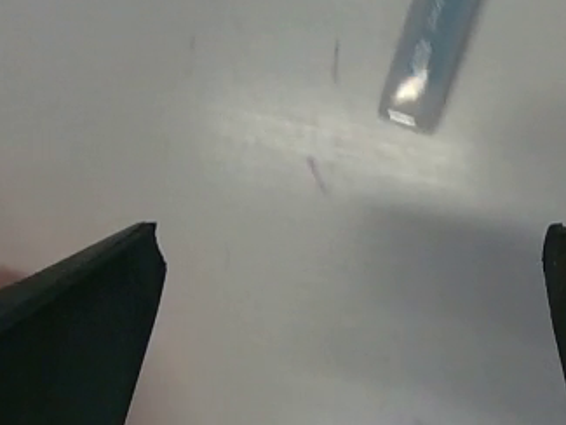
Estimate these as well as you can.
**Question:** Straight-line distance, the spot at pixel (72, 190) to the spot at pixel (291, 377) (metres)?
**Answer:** 0.13 m

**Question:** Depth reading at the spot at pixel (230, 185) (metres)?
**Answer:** 0.30 m

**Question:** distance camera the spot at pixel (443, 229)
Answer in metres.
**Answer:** 0.27 m

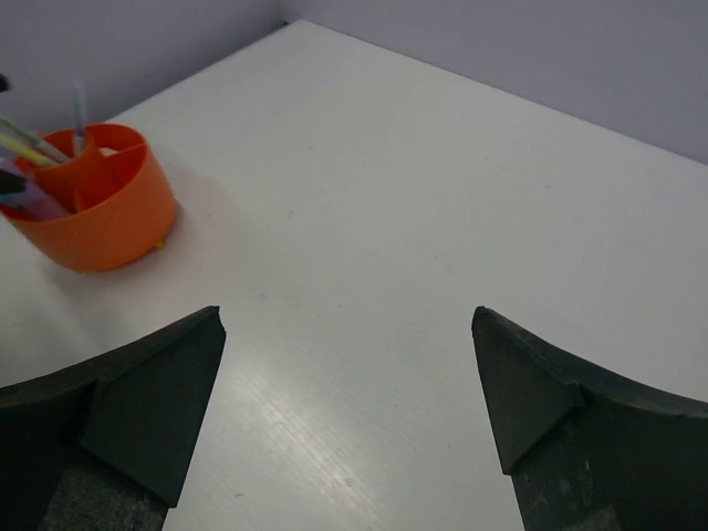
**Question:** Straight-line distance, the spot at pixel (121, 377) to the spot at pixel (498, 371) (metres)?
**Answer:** 0.09 m

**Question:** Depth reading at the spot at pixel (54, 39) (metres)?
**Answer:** 0.59 m

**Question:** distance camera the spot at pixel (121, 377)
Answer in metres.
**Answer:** 0.09 m

